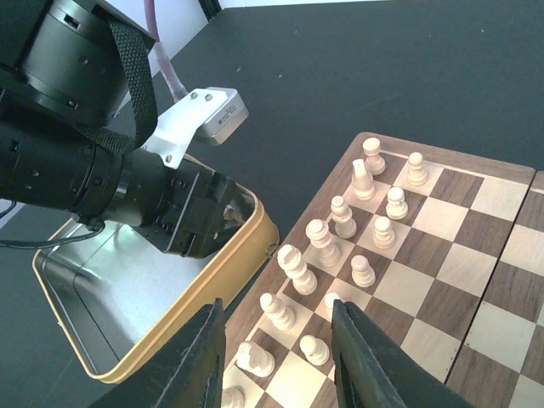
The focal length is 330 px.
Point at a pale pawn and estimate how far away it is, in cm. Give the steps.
Position in the image: (291, 261)
Opposite edges: (287, 276), (306, 263)
Apparent size = √((306 − 287)² + (276 − 263)²) = 23 px
True size ≈ 1.5 cm
Distance from the camera = focal length × true size / apparent size = 330 × 1.5 / 23 = 21.5 cm
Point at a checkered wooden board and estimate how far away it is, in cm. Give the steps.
Position in the image: (423, 297)
Opposite edges: (283, 242), (470, 323)
Apparent size = √((470 − 283)² + (323 − 242)²) = 204 px
True size ≈ 14.2 cm
Distance from the camera = focal length × true size / apparent size = 330 × 14.2 / 204 = 23.0 cm
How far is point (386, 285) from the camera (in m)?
0.231
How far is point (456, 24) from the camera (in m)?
0.408
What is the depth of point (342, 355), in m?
0.082
